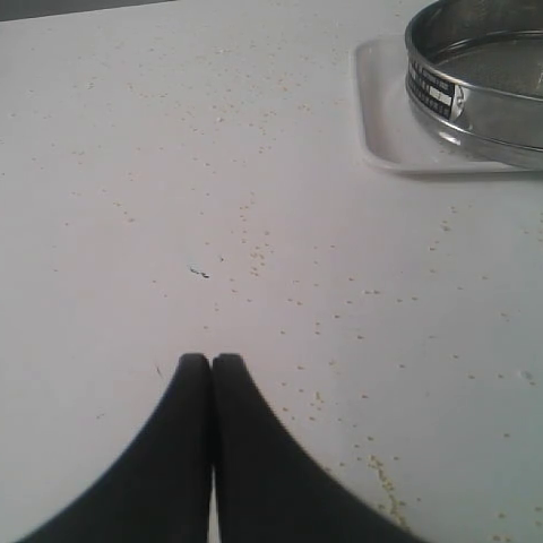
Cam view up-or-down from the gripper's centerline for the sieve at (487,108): up
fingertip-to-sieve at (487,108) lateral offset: 17.1 centimetres to the right
